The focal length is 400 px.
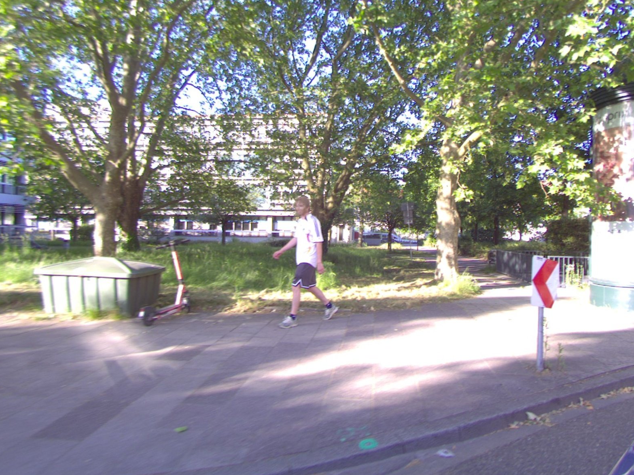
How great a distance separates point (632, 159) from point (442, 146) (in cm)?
420

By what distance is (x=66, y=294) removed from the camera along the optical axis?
6.68 m

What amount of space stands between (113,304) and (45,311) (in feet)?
4.30

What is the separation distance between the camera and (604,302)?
794 cm

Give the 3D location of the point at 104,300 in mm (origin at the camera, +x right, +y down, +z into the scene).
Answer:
(-3365, 968, 6551)

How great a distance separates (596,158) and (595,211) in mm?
1738

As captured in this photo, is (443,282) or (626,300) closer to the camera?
(626,300)

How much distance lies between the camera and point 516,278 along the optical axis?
15284 mm

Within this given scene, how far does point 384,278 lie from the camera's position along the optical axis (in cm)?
1237

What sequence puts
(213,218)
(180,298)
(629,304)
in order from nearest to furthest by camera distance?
(180,298) < (629,304) < (213,218)

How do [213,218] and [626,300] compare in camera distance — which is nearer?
[626,300]

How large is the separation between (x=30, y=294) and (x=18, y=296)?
23 cm

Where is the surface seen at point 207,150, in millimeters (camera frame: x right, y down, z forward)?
(-6687, -5149, 24912)

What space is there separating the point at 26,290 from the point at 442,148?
9.92 m

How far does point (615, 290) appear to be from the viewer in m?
7.67

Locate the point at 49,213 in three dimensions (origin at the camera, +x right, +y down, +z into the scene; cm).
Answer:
(-2805, -245, 4341)

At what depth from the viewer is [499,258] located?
51.1ft

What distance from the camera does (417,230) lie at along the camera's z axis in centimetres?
3493

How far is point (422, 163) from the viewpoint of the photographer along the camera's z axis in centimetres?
2267

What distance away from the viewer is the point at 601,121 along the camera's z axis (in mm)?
8033

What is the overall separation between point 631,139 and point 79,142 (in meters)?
27.5

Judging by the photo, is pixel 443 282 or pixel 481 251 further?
pixel 481 251

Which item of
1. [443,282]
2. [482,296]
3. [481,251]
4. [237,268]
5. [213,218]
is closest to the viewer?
[482,296]
